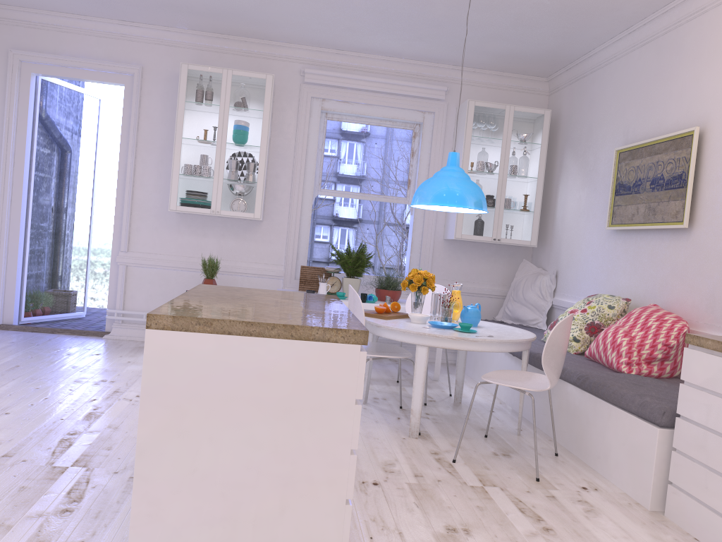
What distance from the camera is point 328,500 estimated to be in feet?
6.26

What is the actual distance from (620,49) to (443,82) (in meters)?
1.74

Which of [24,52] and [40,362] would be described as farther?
[24,52]

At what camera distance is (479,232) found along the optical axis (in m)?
5.91

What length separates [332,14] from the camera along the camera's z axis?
5.06m

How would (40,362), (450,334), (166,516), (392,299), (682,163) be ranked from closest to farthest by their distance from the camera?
(166,516) → (450,334) → (682,163) → (40,362) → (392,299)

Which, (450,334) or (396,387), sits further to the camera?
(396,387)

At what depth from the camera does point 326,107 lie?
6098mm

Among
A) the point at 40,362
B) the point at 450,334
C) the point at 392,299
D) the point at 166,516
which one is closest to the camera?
the point at 166,516

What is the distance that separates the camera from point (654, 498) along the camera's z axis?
114 inches

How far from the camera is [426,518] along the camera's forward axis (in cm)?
259

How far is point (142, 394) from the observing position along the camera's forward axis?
1.82 m

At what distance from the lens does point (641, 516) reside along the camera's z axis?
9.28 feet

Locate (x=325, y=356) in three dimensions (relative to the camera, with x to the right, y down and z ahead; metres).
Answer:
(-0.11, 0.26, 1.88)

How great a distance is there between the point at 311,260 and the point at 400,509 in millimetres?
6968

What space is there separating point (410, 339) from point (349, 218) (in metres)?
5.97

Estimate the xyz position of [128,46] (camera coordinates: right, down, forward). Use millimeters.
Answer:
(-2159, -2080, 5811)

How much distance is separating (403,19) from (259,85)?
1422 millimetres

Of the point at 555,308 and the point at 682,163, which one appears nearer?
the point at 682,163

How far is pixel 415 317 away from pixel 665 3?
275 cm

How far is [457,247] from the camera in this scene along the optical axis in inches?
248

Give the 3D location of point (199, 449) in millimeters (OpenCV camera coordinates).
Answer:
(-479, 529, 1852)

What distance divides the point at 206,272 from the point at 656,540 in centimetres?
403
